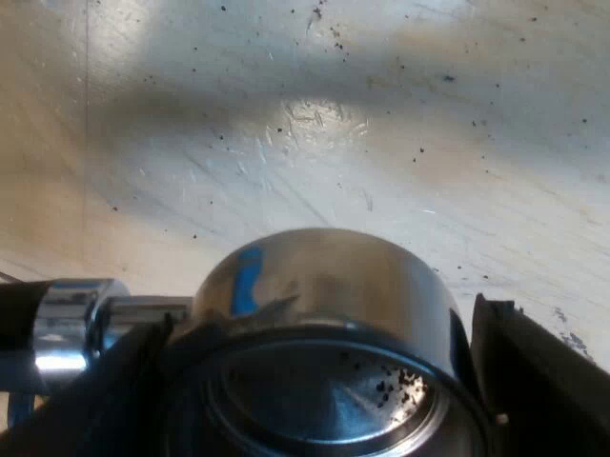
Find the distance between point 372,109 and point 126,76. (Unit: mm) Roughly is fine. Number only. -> 104
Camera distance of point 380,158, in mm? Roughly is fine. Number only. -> 229
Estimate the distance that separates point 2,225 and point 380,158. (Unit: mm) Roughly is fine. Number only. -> 201
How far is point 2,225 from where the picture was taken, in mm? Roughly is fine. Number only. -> 302
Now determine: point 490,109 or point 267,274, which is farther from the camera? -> point 490,109
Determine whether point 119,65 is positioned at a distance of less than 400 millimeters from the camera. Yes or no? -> yes
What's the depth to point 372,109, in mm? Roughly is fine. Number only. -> 221
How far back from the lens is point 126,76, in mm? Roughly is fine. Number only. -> 244
